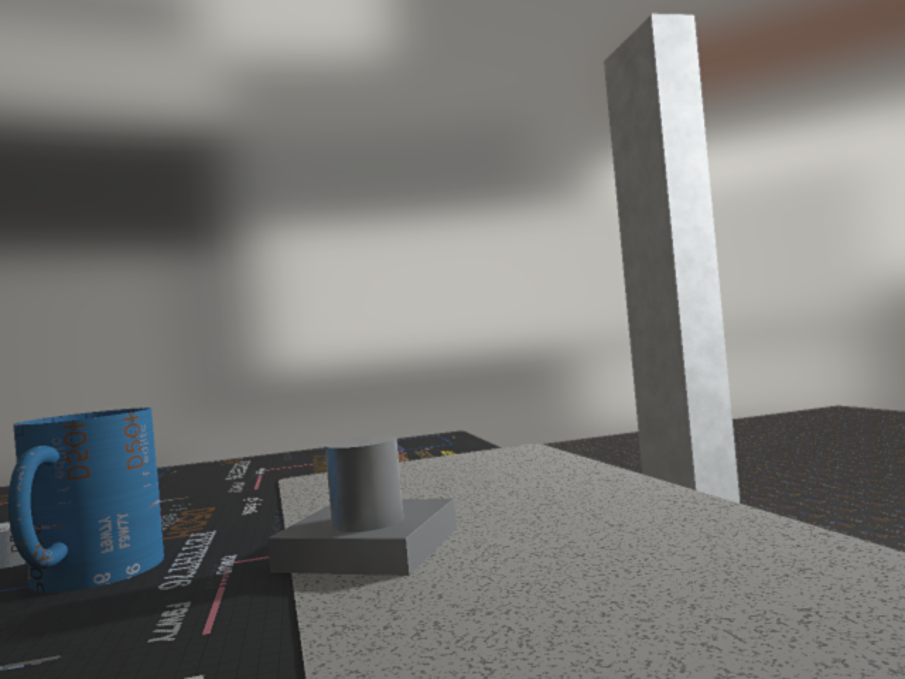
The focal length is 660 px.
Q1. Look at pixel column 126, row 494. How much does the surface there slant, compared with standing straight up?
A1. 0 degrees

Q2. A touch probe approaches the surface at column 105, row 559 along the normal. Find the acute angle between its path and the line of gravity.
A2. 89 degrees

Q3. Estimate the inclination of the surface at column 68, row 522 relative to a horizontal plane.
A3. 90 degrees

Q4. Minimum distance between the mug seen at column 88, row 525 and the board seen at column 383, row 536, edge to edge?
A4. 9.0 cm

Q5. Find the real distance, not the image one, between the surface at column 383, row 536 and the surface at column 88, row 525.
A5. 17.7 cm

